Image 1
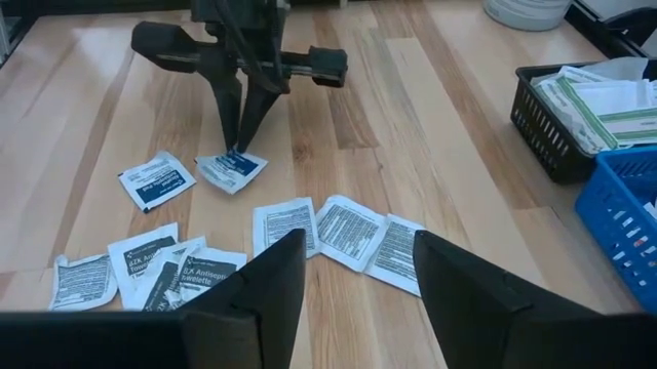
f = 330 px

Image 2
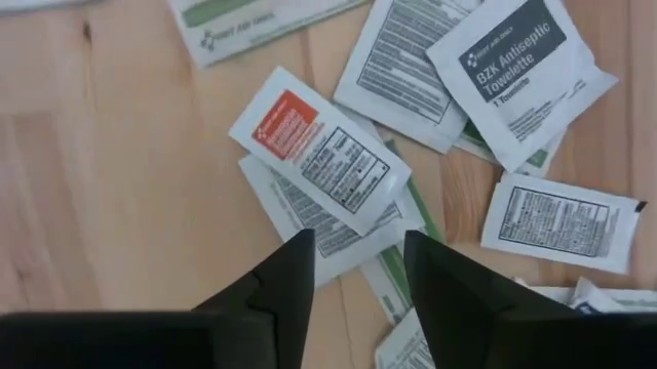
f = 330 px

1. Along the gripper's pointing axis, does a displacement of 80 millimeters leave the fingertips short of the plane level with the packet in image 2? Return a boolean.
false
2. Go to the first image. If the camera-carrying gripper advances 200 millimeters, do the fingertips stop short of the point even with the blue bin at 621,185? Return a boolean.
false
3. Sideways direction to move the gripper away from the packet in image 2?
left
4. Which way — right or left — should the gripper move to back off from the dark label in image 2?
left
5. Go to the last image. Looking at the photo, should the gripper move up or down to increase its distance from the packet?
down
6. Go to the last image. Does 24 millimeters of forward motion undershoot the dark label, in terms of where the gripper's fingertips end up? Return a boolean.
true
